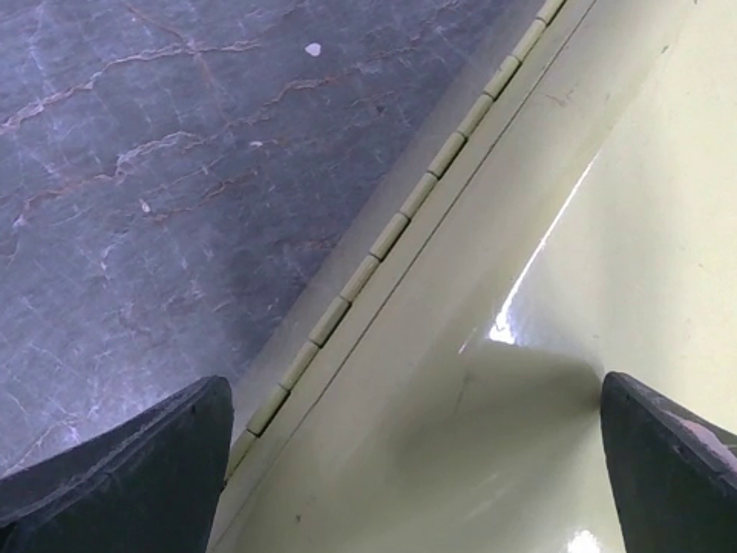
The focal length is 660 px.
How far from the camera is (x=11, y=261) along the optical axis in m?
0.308

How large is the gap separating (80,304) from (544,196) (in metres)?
0.244

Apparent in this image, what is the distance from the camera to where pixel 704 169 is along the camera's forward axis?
0.492 feet

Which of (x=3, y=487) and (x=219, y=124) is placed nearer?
(x=3, y=487)

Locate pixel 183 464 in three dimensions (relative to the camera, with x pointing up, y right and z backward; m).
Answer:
(-0.033, -0.033, -0.118)

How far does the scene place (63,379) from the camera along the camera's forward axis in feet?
1.017

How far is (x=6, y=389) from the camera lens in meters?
0.306

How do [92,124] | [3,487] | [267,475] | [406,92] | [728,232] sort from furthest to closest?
1. [406,92]
2. [92,124]
3. [728,232]
4. [267,475]
5. [3,487]

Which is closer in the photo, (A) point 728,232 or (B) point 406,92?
(A) point 728,232

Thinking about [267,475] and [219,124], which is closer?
[267,475]

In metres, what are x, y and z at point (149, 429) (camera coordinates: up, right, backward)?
(-0.025, -0.036, -0.110)

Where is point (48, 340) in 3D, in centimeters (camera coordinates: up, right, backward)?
(-2.9, -14.4, -30.9)

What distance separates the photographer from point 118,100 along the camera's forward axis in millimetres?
317

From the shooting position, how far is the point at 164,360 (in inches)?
12.49

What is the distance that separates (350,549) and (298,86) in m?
0.251

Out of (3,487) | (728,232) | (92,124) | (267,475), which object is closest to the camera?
(3,487)

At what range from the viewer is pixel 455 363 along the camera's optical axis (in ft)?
0.437

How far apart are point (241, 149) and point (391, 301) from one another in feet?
0.700

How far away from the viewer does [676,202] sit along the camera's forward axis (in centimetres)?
14.8

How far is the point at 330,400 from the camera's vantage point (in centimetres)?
13.0

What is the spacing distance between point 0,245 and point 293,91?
150mm

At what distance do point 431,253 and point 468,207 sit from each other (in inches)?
0.49

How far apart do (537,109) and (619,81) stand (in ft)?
0.065
